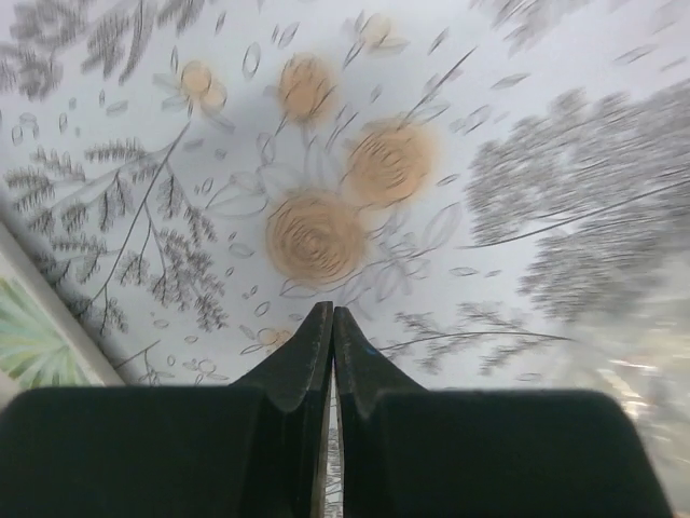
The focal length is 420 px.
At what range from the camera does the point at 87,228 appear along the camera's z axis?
0.582 ft

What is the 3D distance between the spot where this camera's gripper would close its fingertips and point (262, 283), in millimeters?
42

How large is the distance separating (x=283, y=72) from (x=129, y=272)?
0.108 metres

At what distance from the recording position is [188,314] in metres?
0.190

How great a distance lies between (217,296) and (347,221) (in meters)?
0.067

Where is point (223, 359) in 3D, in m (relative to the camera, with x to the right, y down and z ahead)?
(-0.053, 0.045, 0.198)

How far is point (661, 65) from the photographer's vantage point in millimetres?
129

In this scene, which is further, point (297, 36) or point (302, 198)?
point (302, 198)

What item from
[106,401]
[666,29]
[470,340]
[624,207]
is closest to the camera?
[106,401]

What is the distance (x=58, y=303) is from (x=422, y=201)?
0.542 feet

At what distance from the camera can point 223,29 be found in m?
0.140

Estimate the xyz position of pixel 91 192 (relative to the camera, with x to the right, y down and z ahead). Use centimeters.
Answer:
(-10.0, -2.9, 17.0)

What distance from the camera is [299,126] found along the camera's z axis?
15.0 cm

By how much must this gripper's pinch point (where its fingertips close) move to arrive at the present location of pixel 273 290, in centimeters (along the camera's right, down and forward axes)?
(-2.5, -0.6, 3.0)

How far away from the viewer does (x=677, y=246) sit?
151 millimetres

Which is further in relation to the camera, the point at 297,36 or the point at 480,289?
the point at 480,289

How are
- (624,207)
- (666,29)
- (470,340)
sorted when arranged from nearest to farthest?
(666,29), (624,207), (470,340)

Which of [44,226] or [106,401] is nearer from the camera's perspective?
[106,401]

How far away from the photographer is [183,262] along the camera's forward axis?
0.586 feet

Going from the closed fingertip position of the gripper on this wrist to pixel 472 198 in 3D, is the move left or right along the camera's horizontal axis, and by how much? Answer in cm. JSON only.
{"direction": "right", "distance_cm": 5.1}

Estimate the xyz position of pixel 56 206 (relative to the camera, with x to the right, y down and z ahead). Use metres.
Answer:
(-0.117, -0.023, 0.175)

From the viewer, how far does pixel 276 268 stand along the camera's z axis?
6.88 inches

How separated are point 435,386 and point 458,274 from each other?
56mm

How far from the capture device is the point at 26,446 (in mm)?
31

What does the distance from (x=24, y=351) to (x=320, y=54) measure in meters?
0.193

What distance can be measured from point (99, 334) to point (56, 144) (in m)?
0.089

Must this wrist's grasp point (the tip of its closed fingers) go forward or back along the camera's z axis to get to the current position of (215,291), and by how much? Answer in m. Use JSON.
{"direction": "forward", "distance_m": 0.034}
